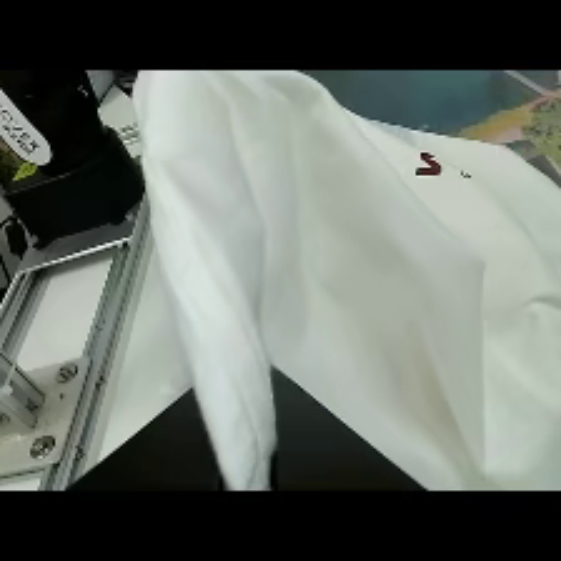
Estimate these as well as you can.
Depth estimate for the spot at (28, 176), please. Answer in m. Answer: 0.646 meters
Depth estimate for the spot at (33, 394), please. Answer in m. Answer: 0.509 meters
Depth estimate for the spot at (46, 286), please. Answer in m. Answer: 0.668 meters
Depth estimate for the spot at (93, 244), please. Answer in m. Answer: 0.660 meters
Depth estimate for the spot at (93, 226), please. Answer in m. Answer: 0.679 meters
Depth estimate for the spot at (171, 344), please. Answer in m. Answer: 0.517 meters
